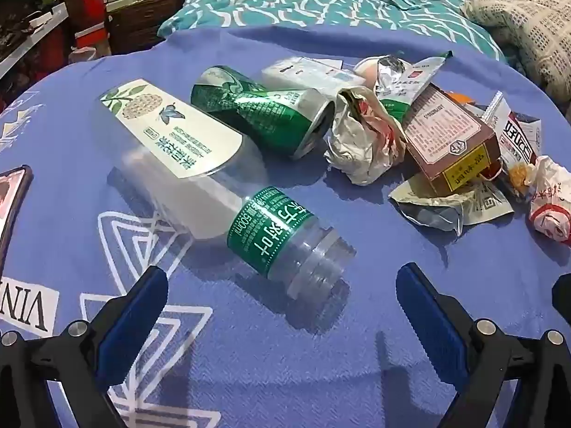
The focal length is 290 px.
**Question:** In a depth map where nearer surfaces are rendered brighter, which of the bottle at pixel (200,171) or the silvery printed wrapper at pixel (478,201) would appear brighter?
A) the silvery printed wrapper B) the bottle
**Answer:** B) the bottle

**Question:** Which way would you flick the bottle at pixel (200,171), right or left from the camera's view, to widen its gap to the silvery printed wrapper?
A) left B) right
**Answer:** A) left

**Question:** If the silvery printed wrapper were nudged slightly leftward in the image, would it get farther sideways from the bottle at pixel (200,171)?
A) no B) yes
**Answer:** A) no

**Question:** Suppose a laser rangefinder on the camera measures both. Which reflection returns later, the silvery printed wrapper or the bottle at pixel (200,171)?
A) the silvery printed wrapper B) the bottle
**Answer:** A) the silvery printed wrapper

